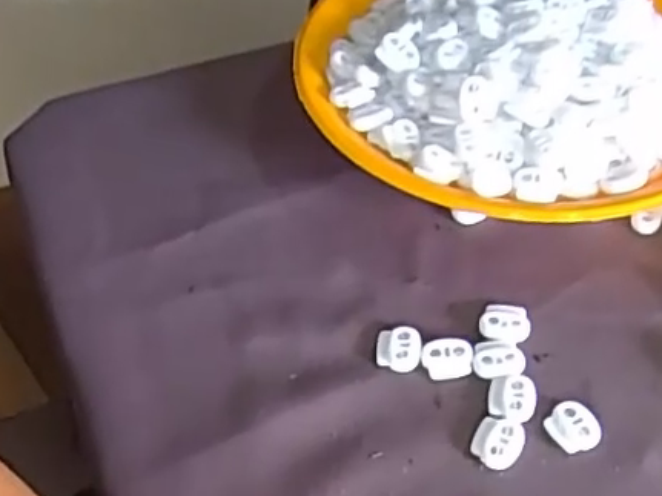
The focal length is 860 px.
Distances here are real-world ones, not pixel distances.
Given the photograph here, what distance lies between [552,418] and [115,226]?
9.07 inches

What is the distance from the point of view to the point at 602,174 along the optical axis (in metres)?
0.394

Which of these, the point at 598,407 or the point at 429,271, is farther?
the point at 429,271

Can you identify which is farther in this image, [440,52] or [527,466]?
[440,52]

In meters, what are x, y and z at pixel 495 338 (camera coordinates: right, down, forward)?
(0.071, 0.039, 0.366)

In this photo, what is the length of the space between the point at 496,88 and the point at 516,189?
5.4 cm

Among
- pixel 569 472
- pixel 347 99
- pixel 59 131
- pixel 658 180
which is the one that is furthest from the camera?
pixel 59 131

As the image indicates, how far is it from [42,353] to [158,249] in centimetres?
48.8

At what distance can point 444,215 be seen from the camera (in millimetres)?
423

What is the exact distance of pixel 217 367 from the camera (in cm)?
37.2

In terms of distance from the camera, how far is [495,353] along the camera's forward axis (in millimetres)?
359

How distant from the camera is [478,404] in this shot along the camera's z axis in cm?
34.6

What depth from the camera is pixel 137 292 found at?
40.2 cm

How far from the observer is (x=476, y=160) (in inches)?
15.65

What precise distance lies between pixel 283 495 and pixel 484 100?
0.204 m

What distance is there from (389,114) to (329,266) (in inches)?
3.25

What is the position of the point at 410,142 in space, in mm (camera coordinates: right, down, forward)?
(39, -51, 414)

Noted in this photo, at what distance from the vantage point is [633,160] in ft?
1.305

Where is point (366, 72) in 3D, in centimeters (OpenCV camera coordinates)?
(1.9, -8.7, 43.6)

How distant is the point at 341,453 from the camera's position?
33.5cm

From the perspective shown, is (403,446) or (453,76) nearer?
(403,446)

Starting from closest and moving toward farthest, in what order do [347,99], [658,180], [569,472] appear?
[569,472] < [658,180] < [347,99]

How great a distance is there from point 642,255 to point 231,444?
21.4 centimetres
